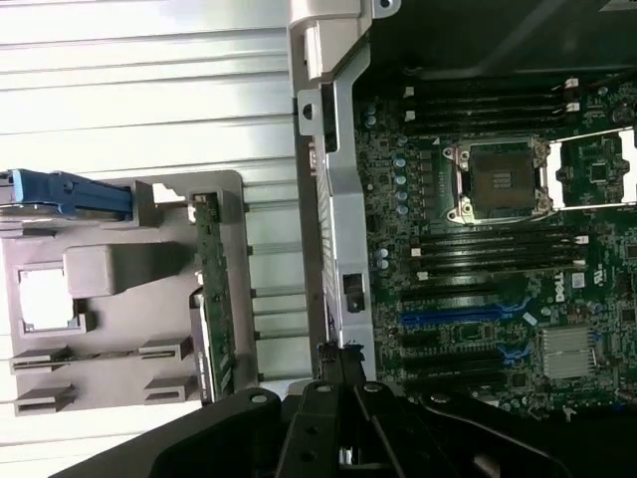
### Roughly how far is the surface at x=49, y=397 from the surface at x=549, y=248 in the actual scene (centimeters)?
45.7 centimetres.

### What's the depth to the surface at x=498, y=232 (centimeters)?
35.1 centimetres.

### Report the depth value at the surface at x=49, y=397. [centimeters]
32.9 centimetres.

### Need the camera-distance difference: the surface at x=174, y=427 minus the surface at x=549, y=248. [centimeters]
-26.5 centimetres.

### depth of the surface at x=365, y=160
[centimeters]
34.7 centimetres.

